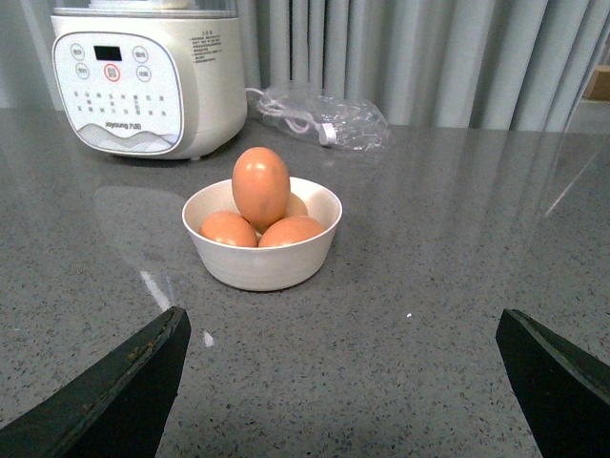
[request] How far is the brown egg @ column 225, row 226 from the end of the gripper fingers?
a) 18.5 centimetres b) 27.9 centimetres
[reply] a
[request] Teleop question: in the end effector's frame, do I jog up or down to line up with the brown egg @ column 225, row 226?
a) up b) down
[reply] b
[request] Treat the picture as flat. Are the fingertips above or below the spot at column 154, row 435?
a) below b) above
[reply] b
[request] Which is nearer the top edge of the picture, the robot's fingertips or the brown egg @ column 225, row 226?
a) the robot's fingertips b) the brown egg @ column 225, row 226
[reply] b
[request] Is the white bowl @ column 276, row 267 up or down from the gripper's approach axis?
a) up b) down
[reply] b
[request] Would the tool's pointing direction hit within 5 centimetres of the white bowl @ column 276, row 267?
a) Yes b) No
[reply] b
